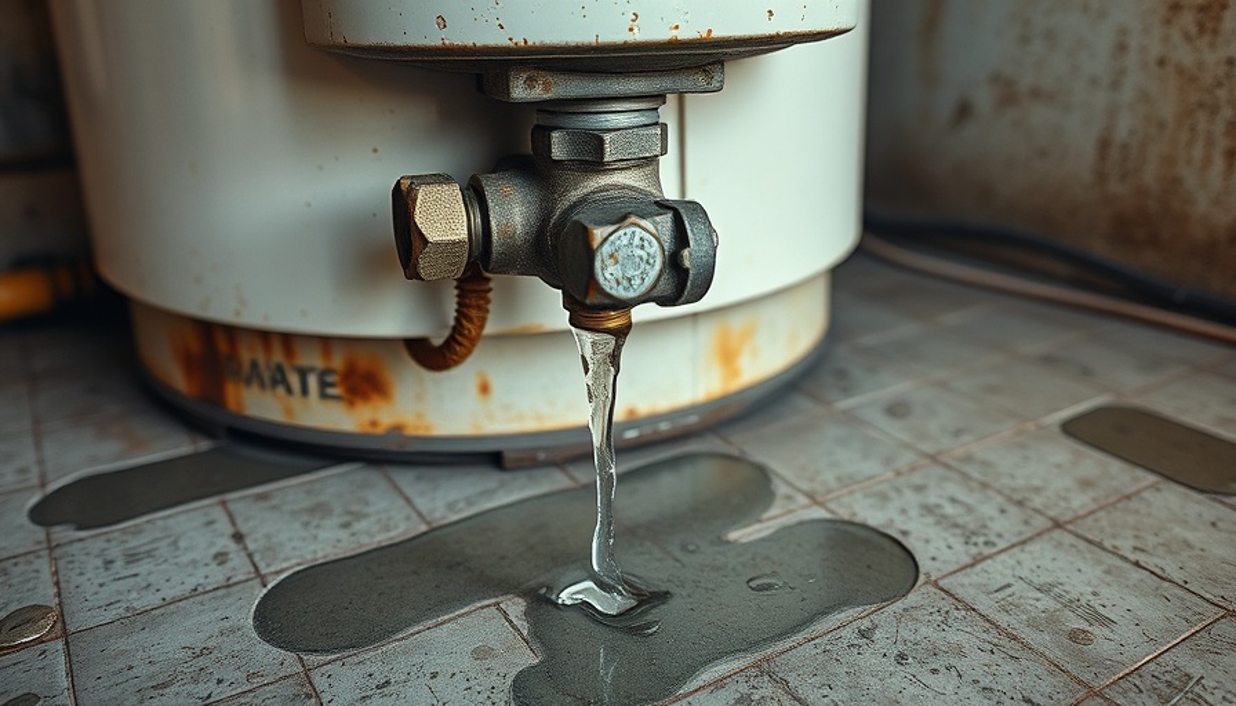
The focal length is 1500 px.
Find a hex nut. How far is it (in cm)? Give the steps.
Position in the image: (602, 144)
Edge pixels: (533, 145), (668, 142)
Size in the image = √((668 - 533)² + (145 - 142)²) = 135 px
Real size ≈ 4.0 cm
Distance from the camera = focal length · real size / size in the image = 1500 · 4.0 / 135 = 44.4 cm
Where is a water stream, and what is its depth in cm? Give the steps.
Position in the image: (602, 428)
Edge pixels: (599, 331), (604, 612)
Size in the image = √((604 - 599)² + (612 - 331)²) = 281 px
Real size ≈ 8.5 cm
Distance from the camera = focal length · real size / size in the image = 1500 · 8.5 / 281 = 45.4 cm
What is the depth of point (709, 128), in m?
0.505
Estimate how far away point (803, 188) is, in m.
0.547
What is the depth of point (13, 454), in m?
0.554
